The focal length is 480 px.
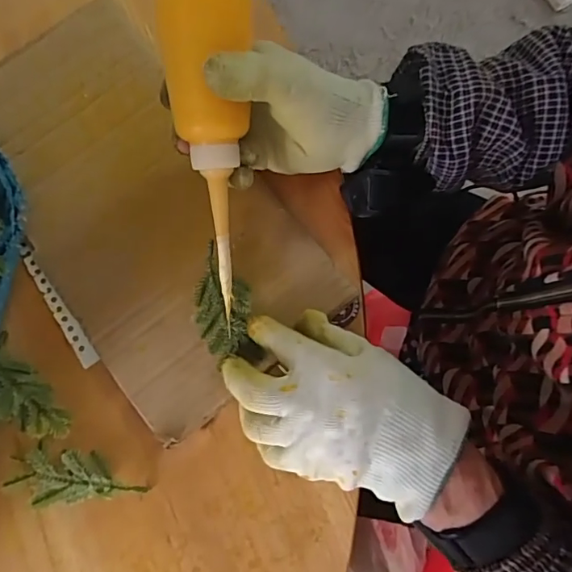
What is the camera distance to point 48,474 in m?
0.318

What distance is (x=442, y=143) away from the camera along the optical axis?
329 mm

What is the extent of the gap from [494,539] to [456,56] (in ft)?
1.009

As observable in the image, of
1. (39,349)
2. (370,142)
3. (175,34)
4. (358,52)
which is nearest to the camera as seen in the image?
(175,34)

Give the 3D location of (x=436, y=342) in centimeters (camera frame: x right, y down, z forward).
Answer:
(14.7, 5.5, 47.6)

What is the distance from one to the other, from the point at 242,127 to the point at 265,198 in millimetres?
75

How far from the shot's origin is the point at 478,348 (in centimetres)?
43.0

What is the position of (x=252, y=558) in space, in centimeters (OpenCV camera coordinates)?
(-2.2, 17.4, 31.8)

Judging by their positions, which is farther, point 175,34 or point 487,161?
point 487,161

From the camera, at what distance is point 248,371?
0.981ft

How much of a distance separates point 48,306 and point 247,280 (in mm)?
149

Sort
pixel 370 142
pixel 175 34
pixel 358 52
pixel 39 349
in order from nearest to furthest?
pixel 175 34 < pixel 370 142 < pixel 39 349 < pixel 358 52

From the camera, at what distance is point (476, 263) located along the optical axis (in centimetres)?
45.4

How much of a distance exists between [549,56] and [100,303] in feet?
1.213

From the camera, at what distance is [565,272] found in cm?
26.6

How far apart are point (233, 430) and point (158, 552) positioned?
89mm

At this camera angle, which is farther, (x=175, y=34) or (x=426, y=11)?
(x=426, y=11)

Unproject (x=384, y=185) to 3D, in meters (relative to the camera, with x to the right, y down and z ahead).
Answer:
(0.069, -0.071, 0.335)

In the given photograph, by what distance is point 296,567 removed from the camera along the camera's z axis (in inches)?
12.42

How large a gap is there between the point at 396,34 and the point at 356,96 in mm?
1076

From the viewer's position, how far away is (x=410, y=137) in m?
0.332

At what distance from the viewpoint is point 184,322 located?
0.341 metres

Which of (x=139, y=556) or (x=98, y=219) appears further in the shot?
(x=98, y=219)
